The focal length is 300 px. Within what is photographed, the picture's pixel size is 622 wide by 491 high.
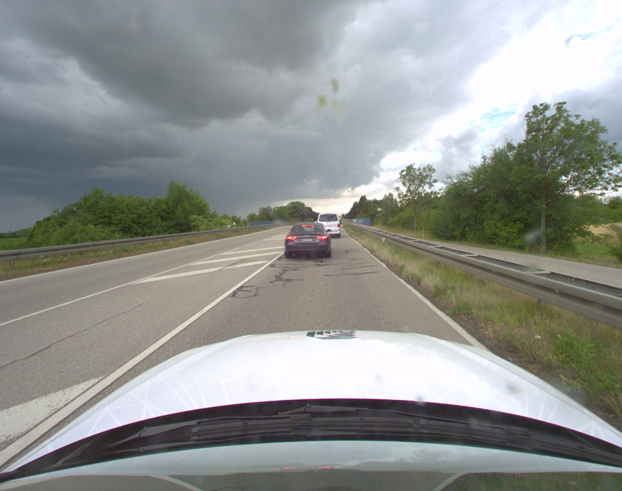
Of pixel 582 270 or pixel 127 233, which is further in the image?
pixel 127 233

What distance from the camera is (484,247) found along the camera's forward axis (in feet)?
45.3

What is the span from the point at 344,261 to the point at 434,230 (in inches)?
439

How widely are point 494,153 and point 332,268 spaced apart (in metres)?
10.4

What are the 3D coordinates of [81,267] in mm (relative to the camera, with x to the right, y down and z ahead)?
(-7950, 713, 10972)

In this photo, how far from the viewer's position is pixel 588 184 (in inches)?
390

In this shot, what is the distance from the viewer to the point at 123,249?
14.5 meters

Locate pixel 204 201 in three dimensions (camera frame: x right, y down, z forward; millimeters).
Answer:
(-12221, -5094, 35008)

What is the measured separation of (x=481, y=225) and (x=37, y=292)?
57.5 feet

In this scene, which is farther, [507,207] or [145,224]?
[145,224]

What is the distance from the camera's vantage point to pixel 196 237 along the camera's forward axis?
2253 cm

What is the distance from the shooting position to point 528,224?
13875 millimetres

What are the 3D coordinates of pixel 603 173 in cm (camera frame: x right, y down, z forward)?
(1075, -259, 1021)

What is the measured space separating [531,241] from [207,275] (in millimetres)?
13592

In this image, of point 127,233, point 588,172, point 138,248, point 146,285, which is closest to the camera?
point 146,285

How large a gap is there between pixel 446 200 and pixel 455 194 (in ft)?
4.09

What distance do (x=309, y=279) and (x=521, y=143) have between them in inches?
383

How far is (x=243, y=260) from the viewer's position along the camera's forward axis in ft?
38.1

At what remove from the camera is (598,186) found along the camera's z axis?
993 cm

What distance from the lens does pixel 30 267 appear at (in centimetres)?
1029

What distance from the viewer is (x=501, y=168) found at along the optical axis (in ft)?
40.3

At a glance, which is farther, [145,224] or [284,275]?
[145,224]

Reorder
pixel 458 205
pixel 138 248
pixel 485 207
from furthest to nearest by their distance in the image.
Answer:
pixel 458 205, pixel 138 248, pixel 485 207
